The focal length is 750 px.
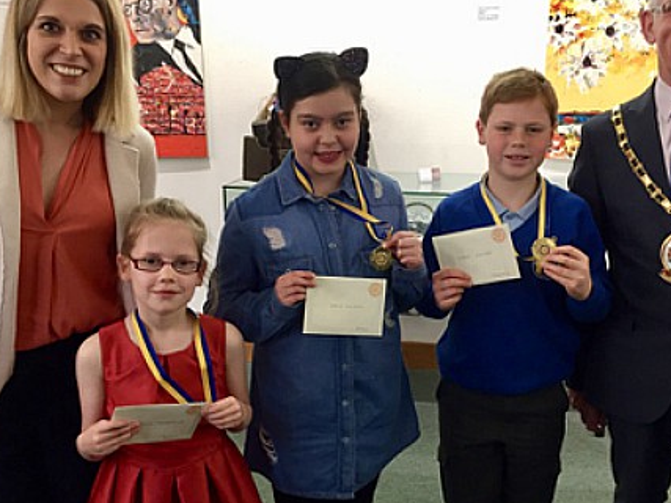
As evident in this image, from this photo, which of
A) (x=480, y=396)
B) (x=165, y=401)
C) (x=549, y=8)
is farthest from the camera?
(x=549, y=8)

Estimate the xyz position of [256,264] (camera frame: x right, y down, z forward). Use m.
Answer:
(-0.19, 0.03, 1.81)

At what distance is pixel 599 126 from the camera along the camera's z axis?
1.87 meters

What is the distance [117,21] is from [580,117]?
2913 mm

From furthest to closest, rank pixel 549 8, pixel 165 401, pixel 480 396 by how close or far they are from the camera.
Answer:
pixel 549 8, pixel 480 396, pixel 165 401

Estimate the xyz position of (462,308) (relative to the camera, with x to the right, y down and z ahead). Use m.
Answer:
(0.33, 0.15, 1.94)

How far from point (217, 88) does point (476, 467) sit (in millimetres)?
3167

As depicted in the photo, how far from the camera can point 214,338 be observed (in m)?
1.73

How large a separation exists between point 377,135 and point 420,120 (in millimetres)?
266

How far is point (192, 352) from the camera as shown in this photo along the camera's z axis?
1700 mm

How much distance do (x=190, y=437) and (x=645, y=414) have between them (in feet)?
3.68

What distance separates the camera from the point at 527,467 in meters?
1.96

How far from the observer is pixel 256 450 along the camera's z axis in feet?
6.23

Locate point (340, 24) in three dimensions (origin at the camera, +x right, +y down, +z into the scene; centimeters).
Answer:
(3, -126, 427)

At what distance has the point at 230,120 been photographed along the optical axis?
4586mm

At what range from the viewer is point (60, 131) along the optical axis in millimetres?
1773

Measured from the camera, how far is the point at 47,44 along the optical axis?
1.65 metres

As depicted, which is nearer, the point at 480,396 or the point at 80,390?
the point at 80,390

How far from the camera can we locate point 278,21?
14.3 feet

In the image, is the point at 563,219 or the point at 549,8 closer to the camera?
the point at 563,219

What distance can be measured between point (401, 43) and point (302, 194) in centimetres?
271

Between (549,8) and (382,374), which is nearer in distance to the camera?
(382,374)

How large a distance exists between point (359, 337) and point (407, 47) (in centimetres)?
281
